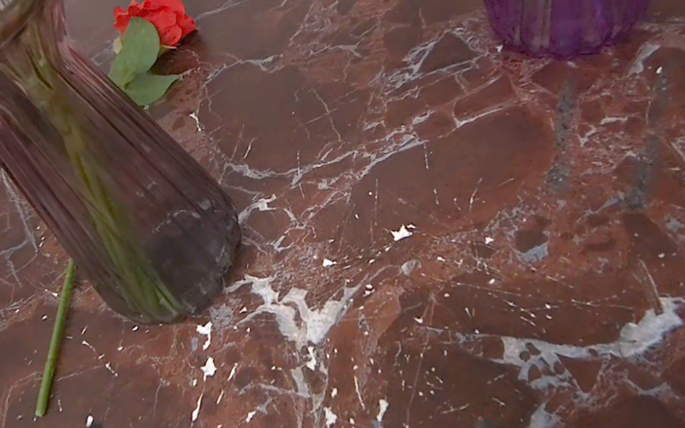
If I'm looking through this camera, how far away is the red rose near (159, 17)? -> The camera is 49.7 centimetres from the red rose near (159, 17).
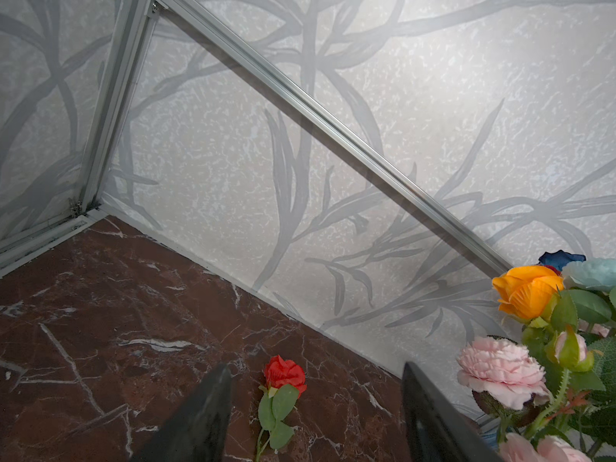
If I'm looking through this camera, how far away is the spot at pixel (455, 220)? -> The camera is 50.1 centimetres from the spot at pixel (455, 220).
